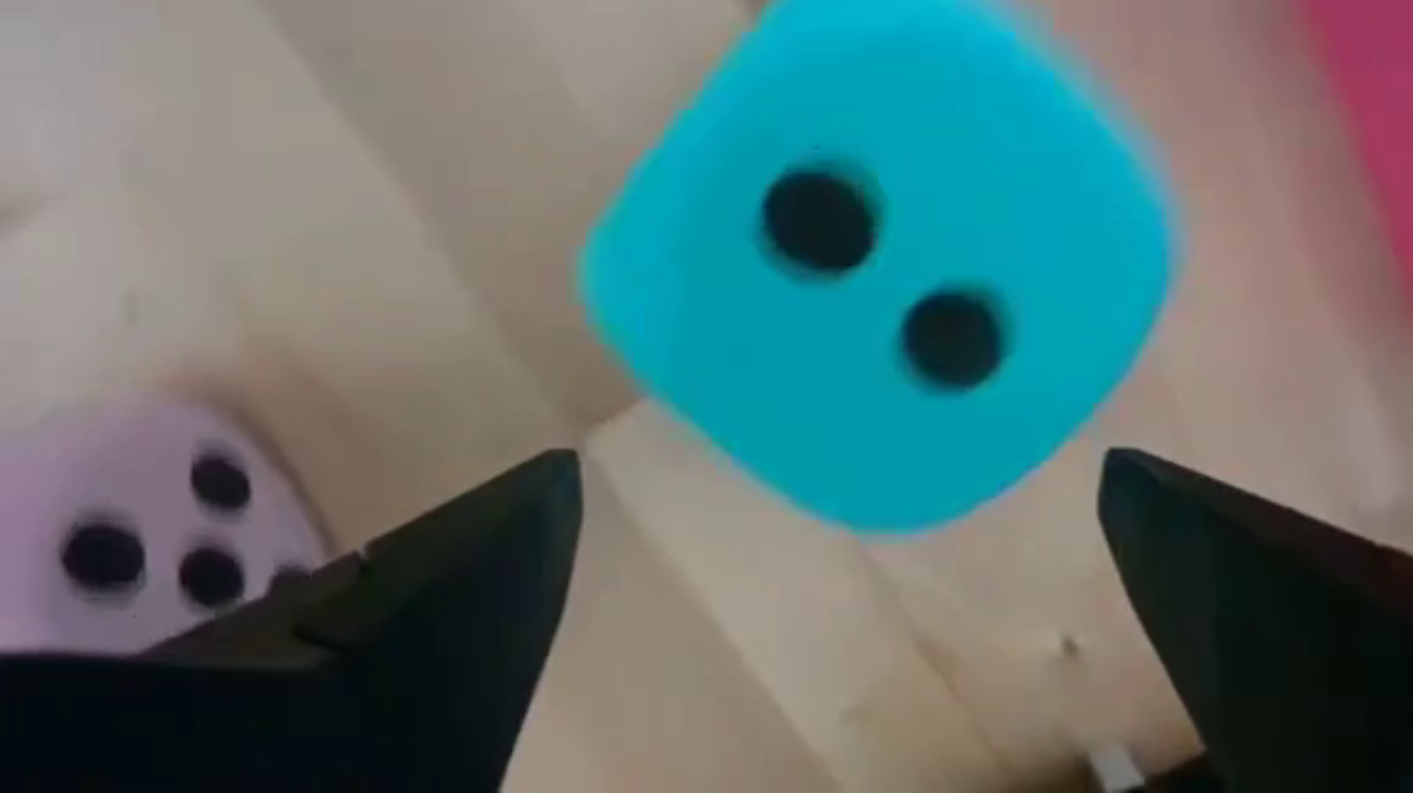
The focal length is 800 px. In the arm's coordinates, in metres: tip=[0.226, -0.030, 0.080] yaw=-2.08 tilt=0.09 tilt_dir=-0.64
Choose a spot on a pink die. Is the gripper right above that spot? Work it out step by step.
Pink die: pixel (154, 516)
Spot straight below the gripper: (820, 340)
Error right in the image ≈ -0.132 m
Error up in the image ≈ -0.024 m
Image right, in the arm's axes = (cos(yaw), sin(yaw)) = (cos(-2.08), sin(-2.08)) = (-0.487, -0.873)
Image up, in the arm's axes = (-sin(yaw), cos(yaw)) = (0.873, -0.487)
Move = error right * image right + error up * image up = -0.132 * (-0.487, -0.873) + (-0.024) * (0.873, -0.487) = (0.043, 0.127) m
Goal = tip + move = (0.226, -0.030) + (0.043, 0.127) = (0.269, 0.097) m
Distance to move = sqrt(0.043^2 + 0.127^2) = 0.134 m
Lined up (within 0.02 m)? 0.134 >= 0.02, so no
